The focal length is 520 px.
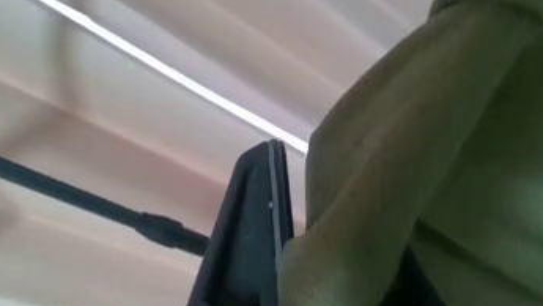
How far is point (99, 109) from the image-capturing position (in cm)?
69.4

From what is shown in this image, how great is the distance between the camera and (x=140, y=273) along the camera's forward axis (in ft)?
2.70

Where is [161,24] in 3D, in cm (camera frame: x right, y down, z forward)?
(-13.6, -15.8, 64.6)

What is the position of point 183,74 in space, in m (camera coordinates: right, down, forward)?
(-0.117, -0.103, 0.692)

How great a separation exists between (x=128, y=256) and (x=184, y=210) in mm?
118

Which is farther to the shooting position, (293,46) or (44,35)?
(293,46)

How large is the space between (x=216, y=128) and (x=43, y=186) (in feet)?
1.00

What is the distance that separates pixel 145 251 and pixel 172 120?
0.767 ft

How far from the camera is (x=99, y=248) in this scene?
0.78m

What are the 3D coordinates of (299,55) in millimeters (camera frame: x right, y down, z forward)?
(42, -143, 781)

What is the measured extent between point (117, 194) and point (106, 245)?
10.4cm

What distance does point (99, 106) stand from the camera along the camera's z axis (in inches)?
27.24

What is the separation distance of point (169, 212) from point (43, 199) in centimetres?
18.2

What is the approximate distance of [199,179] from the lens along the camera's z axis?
2.687ft

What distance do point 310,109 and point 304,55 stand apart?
0.283 ft

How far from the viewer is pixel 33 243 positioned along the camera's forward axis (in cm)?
72.1

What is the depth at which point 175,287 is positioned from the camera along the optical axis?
2.828 feet

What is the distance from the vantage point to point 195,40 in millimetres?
679

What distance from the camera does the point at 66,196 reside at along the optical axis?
1.707 ft
